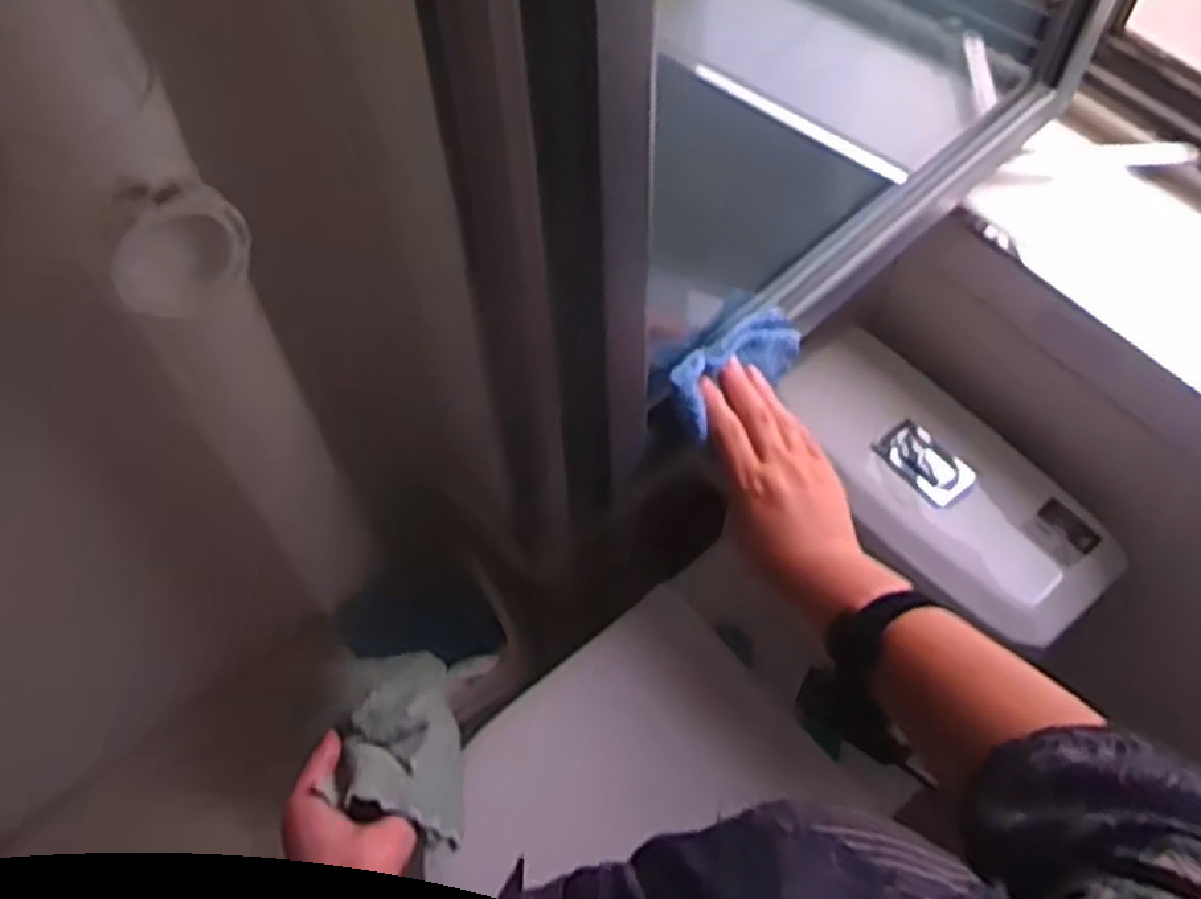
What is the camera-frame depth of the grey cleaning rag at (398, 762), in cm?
67.6
